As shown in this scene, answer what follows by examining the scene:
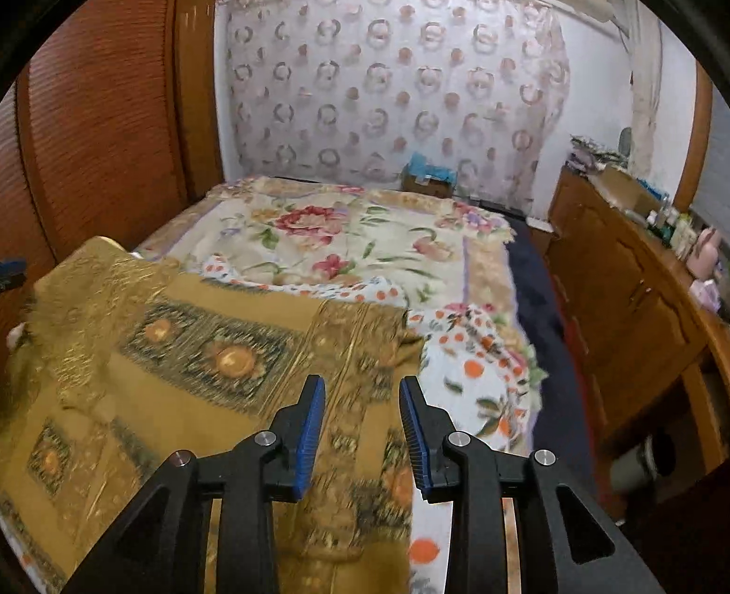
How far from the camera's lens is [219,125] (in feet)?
5.442

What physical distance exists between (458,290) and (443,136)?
131.4cm

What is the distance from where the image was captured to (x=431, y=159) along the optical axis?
67.42 inches

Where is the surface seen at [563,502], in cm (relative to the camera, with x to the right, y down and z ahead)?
(5.4, 5.4, 5.0)

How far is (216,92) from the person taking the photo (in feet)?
4.898

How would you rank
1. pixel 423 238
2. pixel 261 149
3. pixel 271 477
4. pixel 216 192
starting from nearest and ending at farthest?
pixel 271 477, pixel 423 238, pixel 216 192, pixel 261 149

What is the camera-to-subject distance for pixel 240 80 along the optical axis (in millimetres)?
1505

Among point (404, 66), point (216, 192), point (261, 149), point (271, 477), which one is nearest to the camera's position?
point (271, 477)

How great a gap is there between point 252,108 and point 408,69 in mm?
1097

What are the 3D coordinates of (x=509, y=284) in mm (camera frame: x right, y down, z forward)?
(441, -42, 813)

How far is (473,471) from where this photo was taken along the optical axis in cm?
6.2

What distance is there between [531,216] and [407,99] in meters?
1.133

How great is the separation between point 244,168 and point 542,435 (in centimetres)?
237.1

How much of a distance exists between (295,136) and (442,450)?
2113 millimetres

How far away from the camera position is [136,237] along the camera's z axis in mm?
866

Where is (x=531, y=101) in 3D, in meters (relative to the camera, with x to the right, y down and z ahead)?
(1.003, -1.205, 1.253)

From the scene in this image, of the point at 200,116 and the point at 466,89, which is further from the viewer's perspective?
the point at 466,89

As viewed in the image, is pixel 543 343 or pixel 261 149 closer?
pixel 543 343

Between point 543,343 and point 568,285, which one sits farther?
point 568,285

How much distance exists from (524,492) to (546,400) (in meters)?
0.579

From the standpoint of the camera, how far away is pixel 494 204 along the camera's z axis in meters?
1.724

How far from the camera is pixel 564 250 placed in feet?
4.765

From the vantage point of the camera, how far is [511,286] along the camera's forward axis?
2.641 ft
